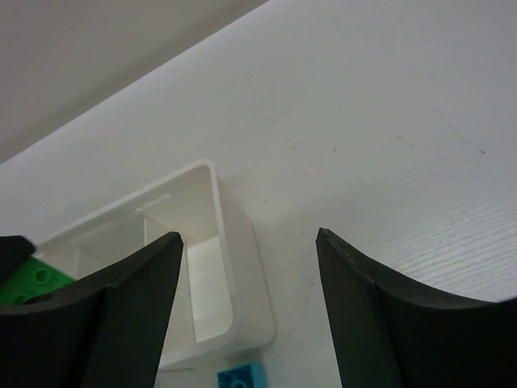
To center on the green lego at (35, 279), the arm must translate left.
